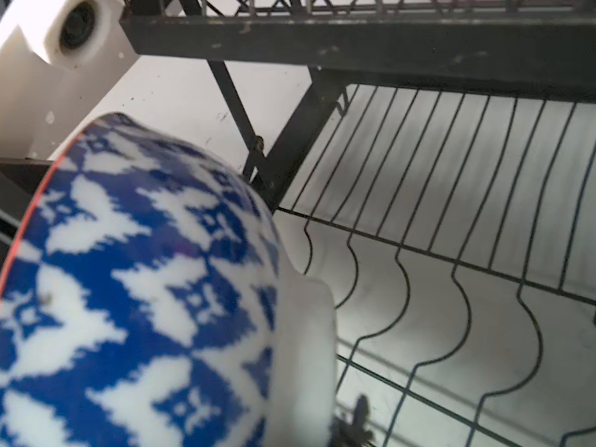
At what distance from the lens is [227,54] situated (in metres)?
0.167

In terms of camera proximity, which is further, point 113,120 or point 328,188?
point 328,188

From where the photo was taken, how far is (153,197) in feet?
0.255

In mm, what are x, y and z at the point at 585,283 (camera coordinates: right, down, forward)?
(156, 30, 312)

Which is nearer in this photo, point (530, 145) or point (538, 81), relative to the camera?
point (538, 81)

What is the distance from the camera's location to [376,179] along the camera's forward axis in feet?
1.246

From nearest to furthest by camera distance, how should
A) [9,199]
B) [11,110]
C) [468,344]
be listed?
[9,199] → [11,110] → [468,344]

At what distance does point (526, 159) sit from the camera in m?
0.360

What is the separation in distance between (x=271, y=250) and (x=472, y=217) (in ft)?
0.901

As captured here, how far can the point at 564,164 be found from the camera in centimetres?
35.3

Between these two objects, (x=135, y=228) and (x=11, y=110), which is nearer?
(x=135, y=228)

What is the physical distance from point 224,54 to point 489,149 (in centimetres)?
26.0

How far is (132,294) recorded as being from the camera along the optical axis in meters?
0.068

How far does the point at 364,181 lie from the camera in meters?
0.381

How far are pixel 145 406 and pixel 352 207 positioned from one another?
0.314 metres

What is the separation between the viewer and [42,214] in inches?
2.64

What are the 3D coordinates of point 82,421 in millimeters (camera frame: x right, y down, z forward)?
(-32, 28, 61)

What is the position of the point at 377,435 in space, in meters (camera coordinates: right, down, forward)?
(0.042, 0.119, 0.297)

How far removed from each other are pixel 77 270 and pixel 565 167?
1.161ft

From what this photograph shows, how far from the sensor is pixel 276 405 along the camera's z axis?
85 millimetres

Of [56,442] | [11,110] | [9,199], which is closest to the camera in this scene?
[56,442]

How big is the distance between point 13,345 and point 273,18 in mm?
127

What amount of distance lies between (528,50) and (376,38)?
1.42 inches
